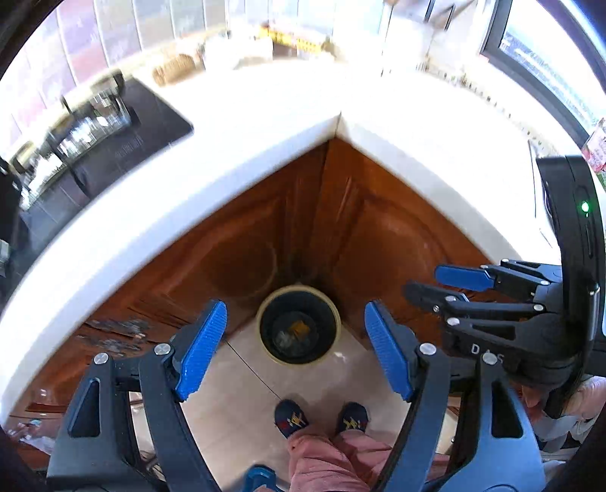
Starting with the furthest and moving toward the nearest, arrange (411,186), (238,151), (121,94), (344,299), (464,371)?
(344,299)
(121,94)
(411,186)
(238,151)
(464,371)

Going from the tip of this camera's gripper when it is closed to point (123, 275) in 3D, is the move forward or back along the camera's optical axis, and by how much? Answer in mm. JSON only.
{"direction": "forward", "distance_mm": 38}

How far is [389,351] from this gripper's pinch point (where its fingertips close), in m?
0.064

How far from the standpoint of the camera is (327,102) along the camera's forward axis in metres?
0.266

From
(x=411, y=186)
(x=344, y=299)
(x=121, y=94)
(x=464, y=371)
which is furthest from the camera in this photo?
(x=344, y=299)

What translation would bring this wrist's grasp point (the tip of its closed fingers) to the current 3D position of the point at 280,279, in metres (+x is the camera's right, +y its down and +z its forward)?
(-0.049, 0.077, 0.551)

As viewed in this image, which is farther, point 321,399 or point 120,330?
point 321,399

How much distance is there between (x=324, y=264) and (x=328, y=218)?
196 mm

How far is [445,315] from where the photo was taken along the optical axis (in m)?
0.122

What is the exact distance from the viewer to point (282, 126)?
232 millimetres

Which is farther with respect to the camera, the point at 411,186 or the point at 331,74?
the point at 331,74

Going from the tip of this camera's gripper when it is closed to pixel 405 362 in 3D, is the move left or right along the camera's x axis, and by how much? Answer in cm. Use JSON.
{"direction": "right", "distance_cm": 3.7}

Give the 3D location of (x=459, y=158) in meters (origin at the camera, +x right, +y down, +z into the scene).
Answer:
(0.211, -0.108, 0.238)

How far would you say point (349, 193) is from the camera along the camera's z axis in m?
0.359

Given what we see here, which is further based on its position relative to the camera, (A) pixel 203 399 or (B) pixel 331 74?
(A) pixel 203 399

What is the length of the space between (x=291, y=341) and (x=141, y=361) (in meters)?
0.830

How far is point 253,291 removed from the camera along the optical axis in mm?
592

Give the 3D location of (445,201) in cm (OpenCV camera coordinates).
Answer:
(16.6, -4.5, 22.1)

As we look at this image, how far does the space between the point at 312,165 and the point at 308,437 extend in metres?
0.741

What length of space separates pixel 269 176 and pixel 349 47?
33.8cm

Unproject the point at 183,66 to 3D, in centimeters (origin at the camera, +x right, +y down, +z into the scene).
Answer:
(-19.8, -30.3, 28.5)

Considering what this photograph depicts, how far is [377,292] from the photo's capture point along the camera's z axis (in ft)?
1.615

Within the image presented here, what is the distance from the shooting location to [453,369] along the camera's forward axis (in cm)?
6.2

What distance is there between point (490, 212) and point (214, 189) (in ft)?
0.961

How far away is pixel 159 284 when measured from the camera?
251 mm

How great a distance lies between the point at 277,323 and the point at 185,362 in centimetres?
81.1

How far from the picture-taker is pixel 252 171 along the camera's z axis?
21.7cm
